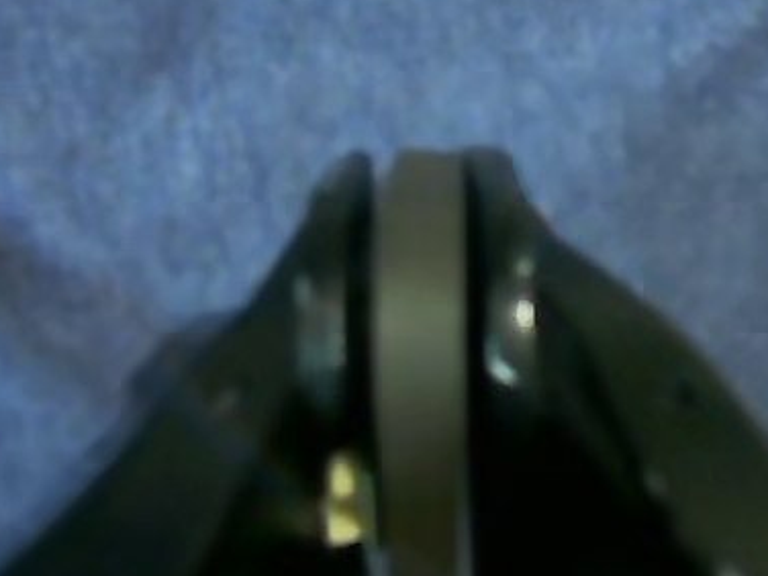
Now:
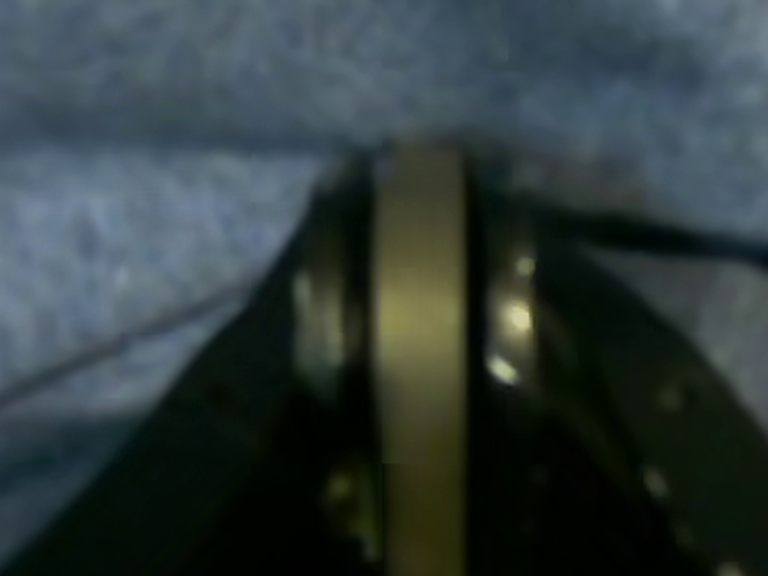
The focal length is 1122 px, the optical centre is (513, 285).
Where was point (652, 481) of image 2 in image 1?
on the gripper
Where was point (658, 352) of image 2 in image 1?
on the gripper
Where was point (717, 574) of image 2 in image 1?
on the gripper
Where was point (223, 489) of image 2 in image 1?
on the gripper
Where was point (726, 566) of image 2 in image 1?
on the gripper
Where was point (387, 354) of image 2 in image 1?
moved
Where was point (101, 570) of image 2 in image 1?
on the gripper
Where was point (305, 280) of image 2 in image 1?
on the gripper
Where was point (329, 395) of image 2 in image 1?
on the gripper
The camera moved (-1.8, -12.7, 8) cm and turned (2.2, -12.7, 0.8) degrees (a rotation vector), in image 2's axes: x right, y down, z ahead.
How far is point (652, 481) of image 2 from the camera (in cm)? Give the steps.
Match in image 1: it moves with the camera, so can't triangulate
Depth by eye ≈ 7.4 cm
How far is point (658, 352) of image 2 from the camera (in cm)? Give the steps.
Match in image 1: it moves with the camera, so can't triangulate
Depth by eye ≈ 8.9 cm
